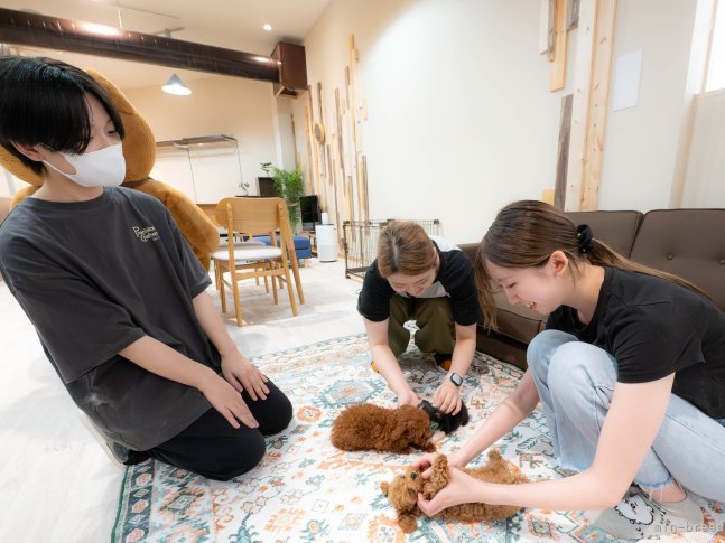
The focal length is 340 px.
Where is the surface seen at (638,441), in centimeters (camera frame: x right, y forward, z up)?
(49, 57, -30)

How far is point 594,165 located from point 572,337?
1350mm

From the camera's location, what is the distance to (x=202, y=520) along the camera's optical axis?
930 millimetres

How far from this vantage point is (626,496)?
81cm

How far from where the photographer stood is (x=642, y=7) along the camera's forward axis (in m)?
1.49

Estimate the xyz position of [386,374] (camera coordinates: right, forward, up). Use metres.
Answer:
(0.09, 1.28, -0.39)

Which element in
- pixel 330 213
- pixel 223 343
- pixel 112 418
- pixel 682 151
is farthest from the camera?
pixel 330 213

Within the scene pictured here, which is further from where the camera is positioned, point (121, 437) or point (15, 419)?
point (15, 419)

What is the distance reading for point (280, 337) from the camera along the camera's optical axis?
7.32ft

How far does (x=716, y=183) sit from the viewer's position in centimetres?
141

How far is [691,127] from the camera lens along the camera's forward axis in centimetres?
146

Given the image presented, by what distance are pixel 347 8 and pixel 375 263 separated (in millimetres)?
4259

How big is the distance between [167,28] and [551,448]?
6817 mm

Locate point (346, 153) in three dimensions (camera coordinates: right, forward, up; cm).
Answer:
(-20, 469, 163)

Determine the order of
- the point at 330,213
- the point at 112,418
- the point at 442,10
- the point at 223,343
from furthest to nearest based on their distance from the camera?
the point at 330,213
the point at 442,10
the point at 223,343
the point at 112,418

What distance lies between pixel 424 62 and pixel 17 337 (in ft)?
12.7

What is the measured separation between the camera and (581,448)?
84 centimetres

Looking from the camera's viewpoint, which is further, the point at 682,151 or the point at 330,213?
the point at 330,213

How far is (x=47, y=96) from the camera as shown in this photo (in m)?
0.80

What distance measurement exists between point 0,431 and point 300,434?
1.22 meters

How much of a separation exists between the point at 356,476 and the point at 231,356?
0.58 meters

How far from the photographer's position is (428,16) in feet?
9.36
